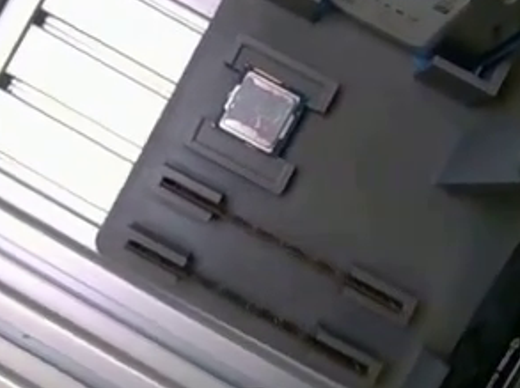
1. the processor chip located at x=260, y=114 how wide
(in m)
0.04 m or so.
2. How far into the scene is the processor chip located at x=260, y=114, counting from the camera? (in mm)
Roughly 355 mm from the viewpoint.
